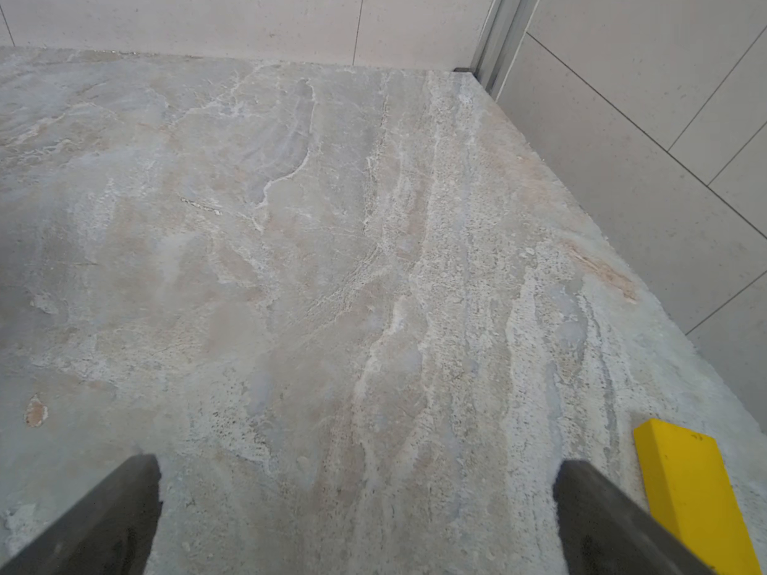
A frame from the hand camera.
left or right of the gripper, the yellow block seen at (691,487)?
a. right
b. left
a

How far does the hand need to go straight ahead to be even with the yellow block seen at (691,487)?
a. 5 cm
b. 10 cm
a

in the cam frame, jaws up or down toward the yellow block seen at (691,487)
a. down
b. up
a

